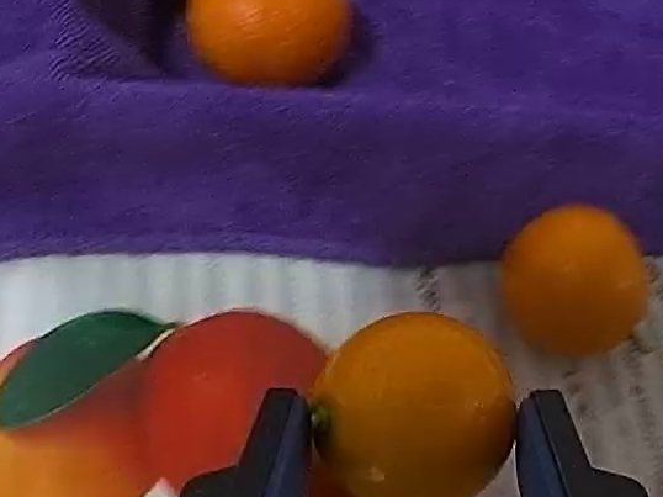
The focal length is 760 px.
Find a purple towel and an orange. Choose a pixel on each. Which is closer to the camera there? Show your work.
Purple towel: at (549, 54), depth ≈ 22.5 cm
Orange: at (413, 412), depth ≈ 10.9 cm
Depths: 10.9 < 22.5
Closer to the camera: orange
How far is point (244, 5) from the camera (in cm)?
17.0
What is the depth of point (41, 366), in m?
0.14
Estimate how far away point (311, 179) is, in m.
0.15
